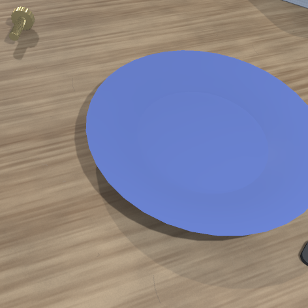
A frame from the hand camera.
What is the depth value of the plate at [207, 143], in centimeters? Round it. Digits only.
33
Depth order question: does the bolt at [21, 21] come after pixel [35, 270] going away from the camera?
yes
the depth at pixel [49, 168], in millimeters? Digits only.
301
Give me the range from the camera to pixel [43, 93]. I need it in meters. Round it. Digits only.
0.35
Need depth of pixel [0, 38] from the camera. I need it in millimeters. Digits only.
395
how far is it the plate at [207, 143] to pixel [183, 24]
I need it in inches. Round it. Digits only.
7
